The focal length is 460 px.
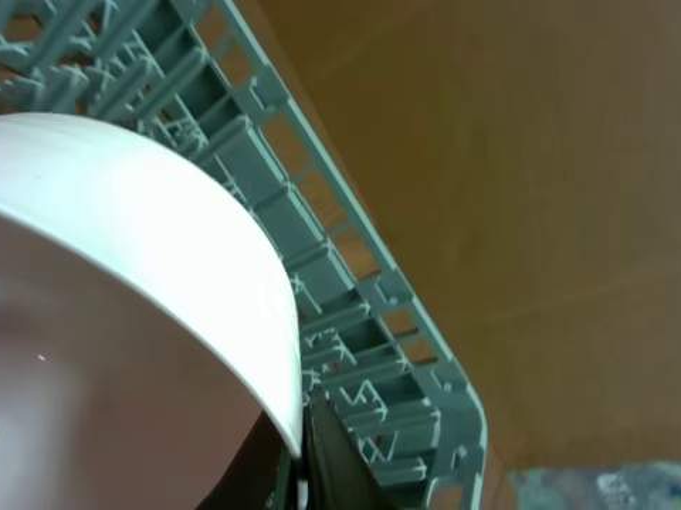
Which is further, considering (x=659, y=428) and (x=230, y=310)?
(x=659, y=428)

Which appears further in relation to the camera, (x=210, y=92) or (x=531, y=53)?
(x=531, y=53)

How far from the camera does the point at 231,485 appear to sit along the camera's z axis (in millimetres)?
59

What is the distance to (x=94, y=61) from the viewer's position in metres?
0.31

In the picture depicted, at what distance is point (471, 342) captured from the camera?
0.59 meters

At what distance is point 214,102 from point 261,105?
0.128ft

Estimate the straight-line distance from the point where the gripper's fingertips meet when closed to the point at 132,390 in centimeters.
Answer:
7.3

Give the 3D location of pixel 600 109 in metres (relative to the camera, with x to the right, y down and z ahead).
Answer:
(0.247, -0.139, 0.460)

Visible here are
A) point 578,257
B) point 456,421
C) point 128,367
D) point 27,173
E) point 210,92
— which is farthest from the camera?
point 578,257

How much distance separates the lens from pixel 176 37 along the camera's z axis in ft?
1.10

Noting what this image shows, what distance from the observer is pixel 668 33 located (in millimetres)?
424

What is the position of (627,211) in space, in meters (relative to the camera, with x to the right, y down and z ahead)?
(0.281, -0.043, 0.477)

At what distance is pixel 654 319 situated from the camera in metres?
0.49

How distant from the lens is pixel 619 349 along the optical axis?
0.52 metres

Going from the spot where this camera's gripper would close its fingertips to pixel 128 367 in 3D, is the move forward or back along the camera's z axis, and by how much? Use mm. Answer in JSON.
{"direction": "forward", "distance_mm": 45}

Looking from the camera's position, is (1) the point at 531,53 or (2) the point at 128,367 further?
(1) the point at 531,53

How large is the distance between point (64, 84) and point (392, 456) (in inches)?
14.95

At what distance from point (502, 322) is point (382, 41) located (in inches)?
13.94

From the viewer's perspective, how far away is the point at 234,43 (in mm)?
333

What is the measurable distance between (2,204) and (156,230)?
22 millimetres

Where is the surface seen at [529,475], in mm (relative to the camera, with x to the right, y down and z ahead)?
(240, 282, 609)

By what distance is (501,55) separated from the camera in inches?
18.90

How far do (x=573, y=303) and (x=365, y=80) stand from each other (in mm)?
344

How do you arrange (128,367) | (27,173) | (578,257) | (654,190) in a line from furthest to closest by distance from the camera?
1. (578,257)
2. (654,190)
3. (128,367)
4. (27,173)

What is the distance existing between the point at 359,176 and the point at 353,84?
111 mm

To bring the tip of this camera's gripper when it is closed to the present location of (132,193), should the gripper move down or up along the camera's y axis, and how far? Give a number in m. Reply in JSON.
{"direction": "up", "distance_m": 0.045}

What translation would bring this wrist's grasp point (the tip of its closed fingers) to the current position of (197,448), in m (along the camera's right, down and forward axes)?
(-0.032, 0.022, 0.036)
